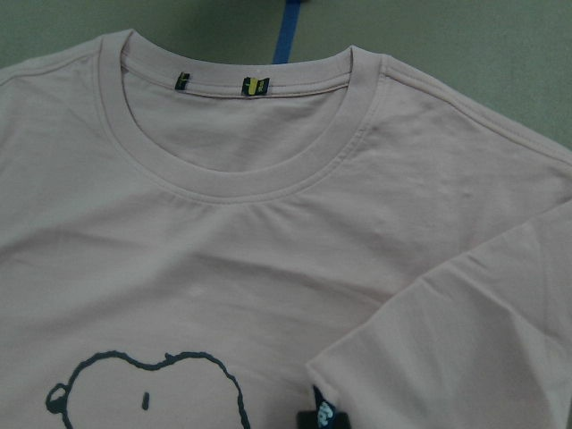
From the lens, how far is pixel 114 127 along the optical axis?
0.27 meters

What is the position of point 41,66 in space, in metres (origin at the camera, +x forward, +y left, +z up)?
(0.294, 0.175, 0.105)

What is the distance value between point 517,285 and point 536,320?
0.02 meters

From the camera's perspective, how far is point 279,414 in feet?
0.69

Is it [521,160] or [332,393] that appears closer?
[332,393]

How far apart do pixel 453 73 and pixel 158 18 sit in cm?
20.1

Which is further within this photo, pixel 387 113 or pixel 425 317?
pixel 387 113

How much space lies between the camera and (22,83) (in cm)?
29.3

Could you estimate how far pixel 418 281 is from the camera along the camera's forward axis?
8.42 inches

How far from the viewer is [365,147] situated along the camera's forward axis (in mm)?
242

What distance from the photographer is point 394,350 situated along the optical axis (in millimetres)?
198

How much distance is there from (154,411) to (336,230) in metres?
0.14

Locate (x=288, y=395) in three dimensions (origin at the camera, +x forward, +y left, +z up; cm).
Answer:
(21.2, -0.1, -9.4)

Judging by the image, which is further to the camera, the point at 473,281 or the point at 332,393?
the point at 473,281

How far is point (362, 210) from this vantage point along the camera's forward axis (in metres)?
0.23

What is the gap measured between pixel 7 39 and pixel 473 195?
342 millimetres

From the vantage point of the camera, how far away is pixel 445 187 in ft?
0.75

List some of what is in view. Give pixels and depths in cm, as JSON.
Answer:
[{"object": "collar", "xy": [233, 183], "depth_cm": 24.8}]
